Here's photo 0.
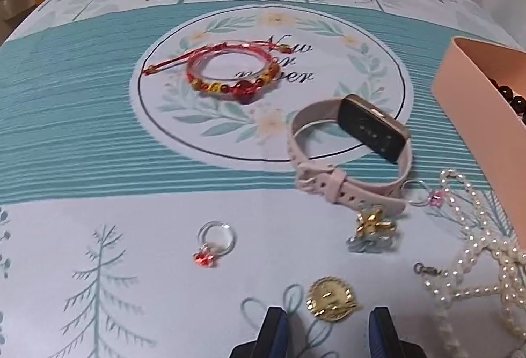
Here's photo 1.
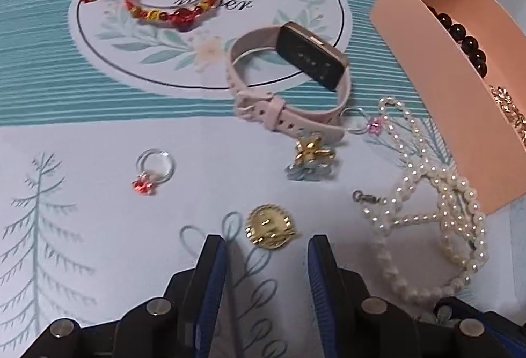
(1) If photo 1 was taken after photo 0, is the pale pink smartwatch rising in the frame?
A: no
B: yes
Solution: B: yes
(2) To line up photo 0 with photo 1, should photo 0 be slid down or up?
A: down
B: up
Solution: B: up
